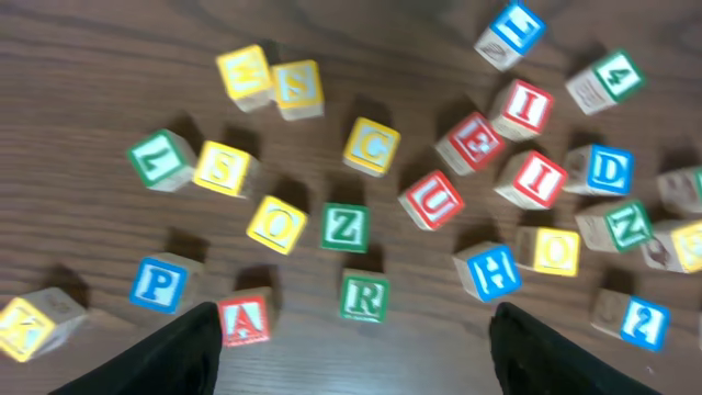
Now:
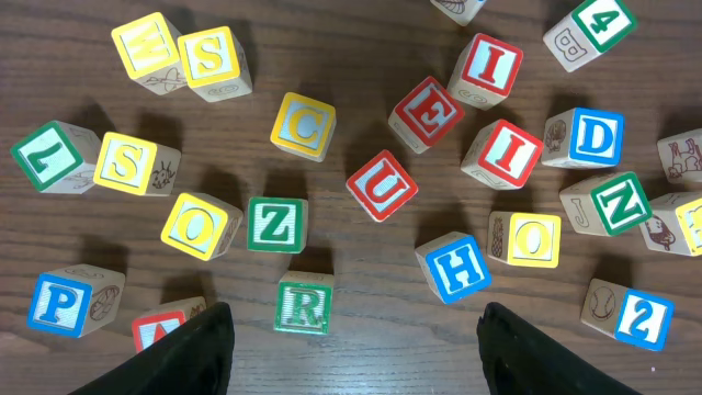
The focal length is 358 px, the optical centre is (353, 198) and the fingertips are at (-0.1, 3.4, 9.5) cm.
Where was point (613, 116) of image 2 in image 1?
[623, 153]
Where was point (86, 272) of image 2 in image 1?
[175, 259]
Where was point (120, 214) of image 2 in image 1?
[203, 211]
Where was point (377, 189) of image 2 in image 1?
[430, 202]
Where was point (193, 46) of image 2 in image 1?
[285, 75]
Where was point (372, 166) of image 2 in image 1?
[426, 182]
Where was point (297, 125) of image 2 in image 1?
[367, 145]
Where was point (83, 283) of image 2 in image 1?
[180, 267]
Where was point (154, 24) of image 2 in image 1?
[253, 54]
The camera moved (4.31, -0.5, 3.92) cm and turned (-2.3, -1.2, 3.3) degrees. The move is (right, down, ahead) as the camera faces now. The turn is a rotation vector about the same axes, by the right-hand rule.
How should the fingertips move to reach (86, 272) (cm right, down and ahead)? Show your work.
Same point in image 1: (175, 259)
Lens distortion: small
Without the rotation = (175, 259) rotated by (2.3, 1.2, -3.3) degrees = (189, 254)
Parallax in x = 189 - 86 = 103 px
Pixels from centre = 189 - 353 = -164 px
Depth = (focal length * move right - pixels from centre * move ahead) / parallax = (358 * 4.31 - (-164) * 3.92) / 103 = (1542.98 - (-642.88)) / 103 = 2185.86 / 103 = 21.2 cm
Right of the camera: about -16.1 cm
Down from the camera: about 4.5 cm
From the fingertips = (right, down, depth) - fingertips = (-16.1, 4.5, 21.2) - (-0.1, 3.4, 9.5) = (-16.0, 1.1, 11.7) cm
If I closed now, would that point be between the fingertips? no
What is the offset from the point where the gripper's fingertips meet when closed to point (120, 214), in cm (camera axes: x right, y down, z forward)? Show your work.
Same point in image 1: (203, 211)
Lens distortion: small
Without the rotation = (203, 211) rotated by (2.3, 1.2, -3.3) degrees = (212, 205)
Parallax in x = 212 - 120 = 92 px
Pixels from centre = 212 - 353 = -141 px
Depth = (focal length * move right - pixels from centre * move ahead) / parallax = (358 * 4.31 - (-141) * 3.92) / 92 = (1542.98 - (-552.72)) / 92 = 2095.7 / 92 = 22.8 cm
Right of the camera: about -15.1 cm
Down from the camera: about 1.0 cm
From the fingertips = (right, down, depth) - fingertips = (-15.1, 1.0, 22.8) - (-0.1, 3.4, 9.5) = (-15.0, -2.4, 13.3) cm
If I closed now, would that point be between the fingertips? no
